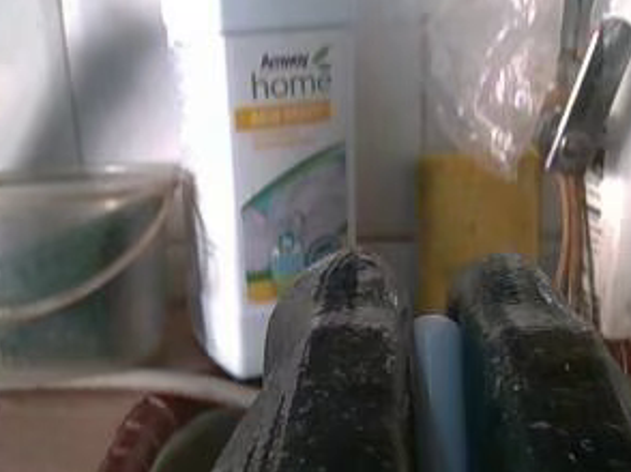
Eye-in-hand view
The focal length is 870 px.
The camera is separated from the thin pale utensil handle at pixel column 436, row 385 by 7.8 centimetres.
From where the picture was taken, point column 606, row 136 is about 40.1 centimetres away.
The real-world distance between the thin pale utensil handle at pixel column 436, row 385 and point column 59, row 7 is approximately 43.4 centimetres.
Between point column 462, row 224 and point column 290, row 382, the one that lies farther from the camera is point column 462, row 224.
